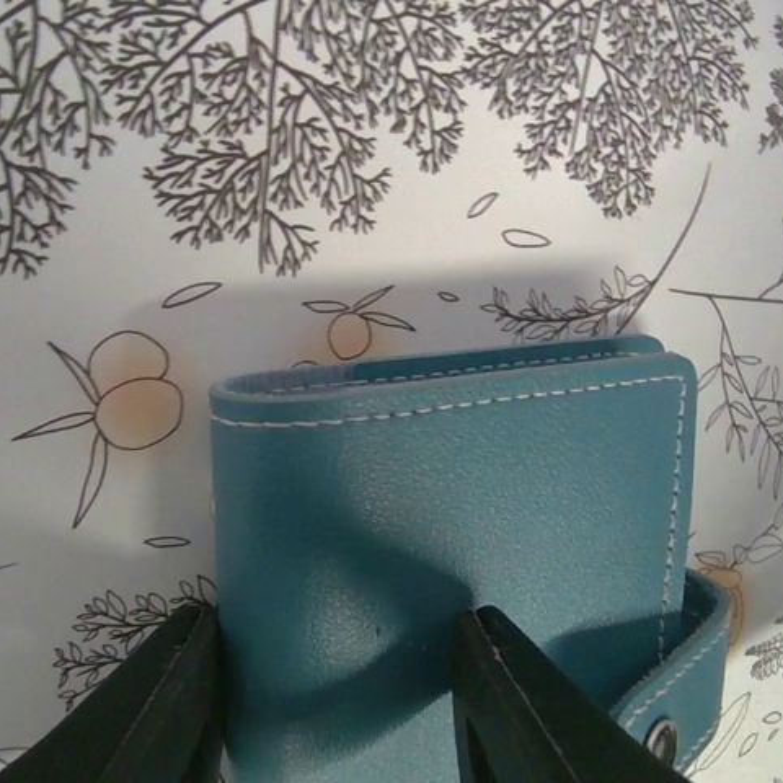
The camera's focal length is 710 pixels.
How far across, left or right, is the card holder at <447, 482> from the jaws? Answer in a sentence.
The left-right offset of the card holder with respect to the end effector is 1.3 cm right.
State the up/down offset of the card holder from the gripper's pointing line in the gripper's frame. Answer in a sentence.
Relative to where the jaws point in the wrist view, the card holder is 2.4 cm up.
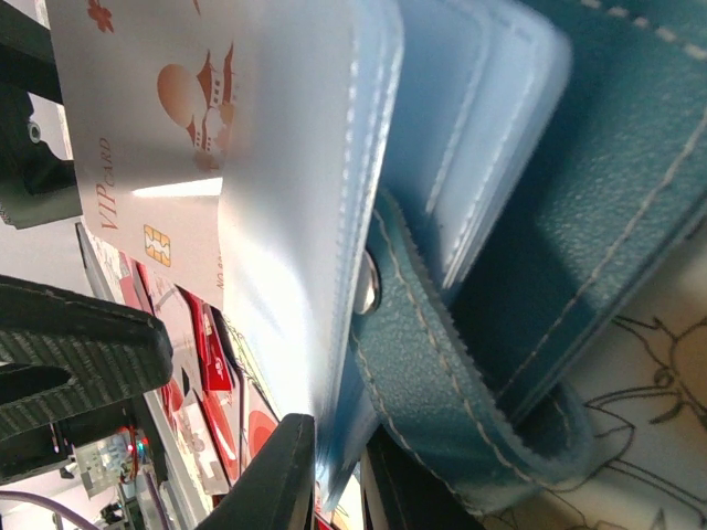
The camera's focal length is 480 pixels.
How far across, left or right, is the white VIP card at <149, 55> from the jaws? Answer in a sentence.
The left-right offset of the white VIP card at <149, 55> with respect to the end effector is 4.0 cm left.
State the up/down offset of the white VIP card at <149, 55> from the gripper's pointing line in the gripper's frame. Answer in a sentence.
Relative to where the jaws point in the wrist view, the white VIP card at <149, 55> is 7.0 cm up.
